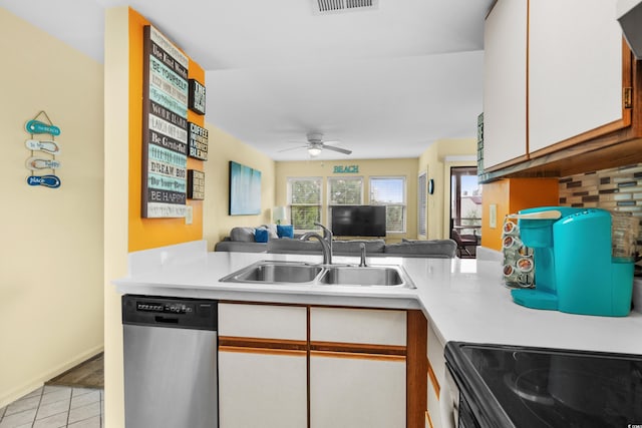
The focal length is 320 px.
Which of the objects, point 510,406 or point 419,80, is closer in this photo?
point 510,406

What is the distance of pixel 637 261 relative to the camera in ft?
3.56

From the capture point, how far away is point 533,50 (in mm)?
1176

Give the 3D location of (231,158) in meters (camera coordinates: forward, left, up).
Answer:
(5.54, 1.55, 0.95)

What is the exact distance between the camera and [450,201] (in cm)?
594

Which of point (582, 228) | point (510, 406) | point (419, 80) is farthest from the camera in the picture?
point (419, 80)

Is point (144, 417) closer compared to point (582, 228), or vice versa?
point (582, 228)

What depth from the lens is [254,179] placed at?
6.38m

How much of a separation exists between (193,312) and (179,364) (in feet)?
0.81

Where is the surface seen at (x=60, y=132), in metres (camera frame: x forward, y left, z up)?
(2.37, 1.93, 0.60)

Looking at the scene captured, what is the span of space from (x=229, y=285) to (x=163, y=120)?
105 centimetres

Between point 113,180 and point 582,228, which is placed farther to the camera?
point 113,180

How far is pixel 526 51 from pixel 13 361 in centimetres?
330

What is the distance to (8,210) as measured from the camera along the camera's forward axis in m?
2.03

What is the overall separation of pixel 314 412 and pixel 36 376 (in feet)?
7.05

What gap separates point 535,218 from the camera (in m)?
1.11

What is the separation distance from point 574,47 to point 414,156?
663 cm

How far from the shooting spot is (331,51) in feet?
6.84

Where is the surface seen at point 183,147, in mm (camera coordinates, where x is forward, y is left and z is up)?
(1992, 858, 412)

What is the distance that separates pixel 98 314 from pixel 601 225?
3.39 meters

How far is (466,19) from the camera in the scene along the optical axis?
1730 millimetres

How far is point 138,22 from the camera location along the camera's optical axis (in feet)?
5.61

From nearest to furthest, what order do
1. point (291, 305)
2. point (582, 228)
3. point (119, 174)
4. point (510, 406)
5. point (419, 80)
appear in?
point (510, 406) < point (582, 228) < point (291, 305) < point (119, 174) < point (419, 80)
